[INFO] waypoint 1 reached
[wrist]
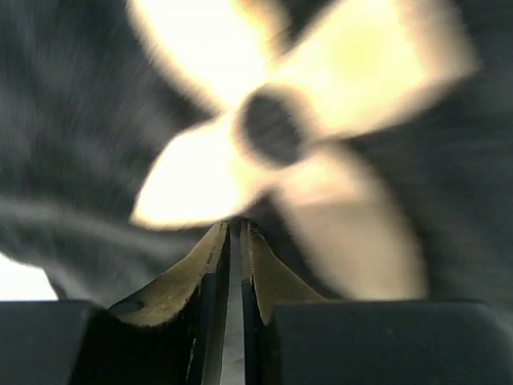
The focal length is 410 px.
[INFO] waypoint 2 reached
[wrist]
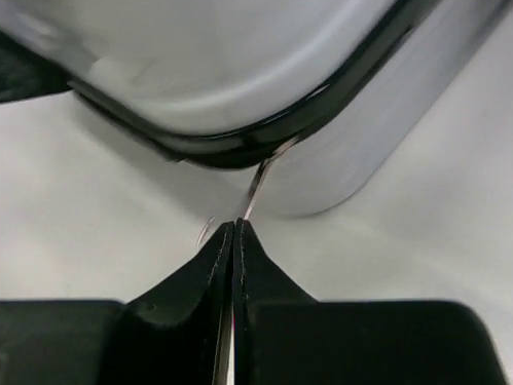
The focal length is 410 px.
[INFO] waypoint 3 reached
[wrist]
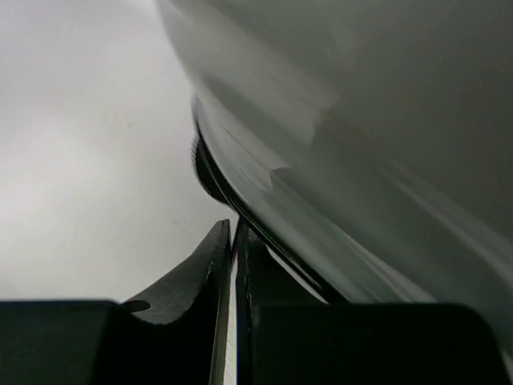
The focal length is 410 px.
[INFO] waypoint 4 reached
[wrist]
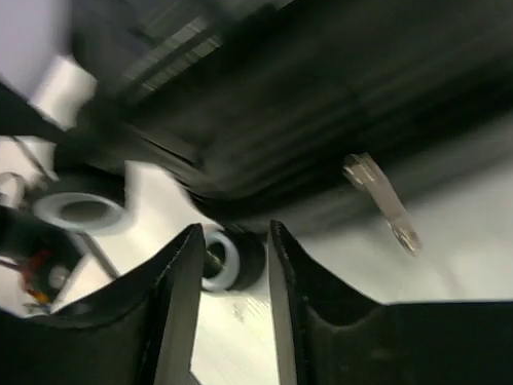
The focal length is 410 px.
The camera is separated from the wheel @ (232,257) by 318 mm.
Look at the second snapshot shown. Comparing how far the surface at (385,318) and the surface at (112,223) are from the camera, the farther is the surface at (112,223).
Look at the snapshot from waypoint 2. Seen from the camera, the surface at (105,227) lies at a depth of 350 mm.
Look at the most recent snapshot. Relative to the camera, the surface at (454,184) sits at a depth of 303 mm.
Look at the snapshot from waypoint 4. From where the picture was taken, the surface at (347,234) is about 334 mm away.
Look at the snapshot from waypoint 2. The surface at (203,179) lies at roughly 331 mm from the camera.
